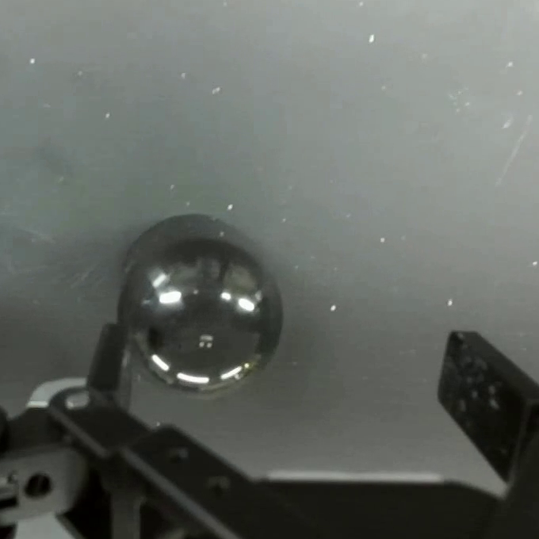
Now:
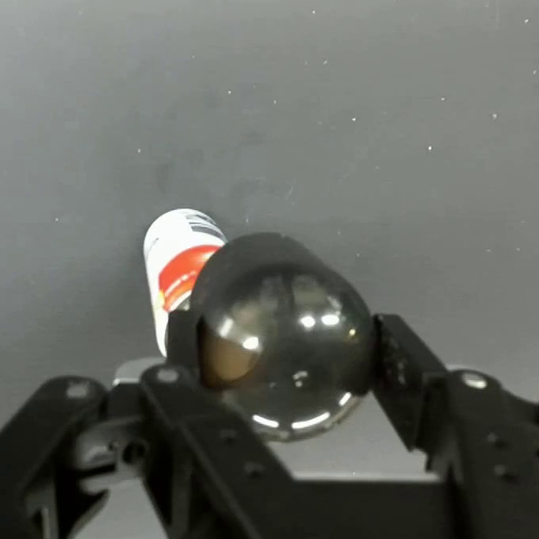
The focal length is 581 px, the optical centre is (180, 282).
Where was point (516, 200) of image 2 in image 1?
[430, 442]
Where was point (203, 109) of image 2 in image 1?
out of view
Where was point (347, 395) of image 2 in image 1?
moved
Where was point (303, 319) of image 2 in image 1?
moved
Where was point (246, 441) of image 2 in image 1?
on the gripper
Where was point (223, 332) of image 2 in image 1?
moved
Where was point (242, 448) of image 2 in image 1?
on the gripper
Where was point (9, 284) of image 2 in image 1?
out of view
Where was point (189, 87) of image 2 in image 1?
out of view
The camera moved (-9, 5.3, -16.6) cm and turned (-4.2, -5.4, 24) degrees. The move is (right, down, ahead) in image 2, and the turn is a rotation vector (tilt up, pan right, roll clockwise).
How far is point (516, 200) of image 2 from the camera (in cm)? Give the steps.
Same point in image 1: (430, 442)
Lens distortion: small
Corrected for the turn = (430, 442) rotated by (4.2, 5.4, -24) degrees = (531, 274)
Parallax in y = 274 − 200 = 74 px
Pixels from centre = 274 − 282 = -8 px
Depth = (focal length × move down − pixels from centre × move ahead) ÷ parallax = (581 × 5.3 − (-8) × (-16.6)) ÷ 74 = (3079.3 − 132.8) ÷ 74 = 2946.5 ÷ 74 = 39.8 cm
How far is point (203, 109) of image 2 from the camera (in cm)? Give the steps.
Same point in image 1: out of view, so can't triangulate
Estimated depth ≈ 35.8 cm
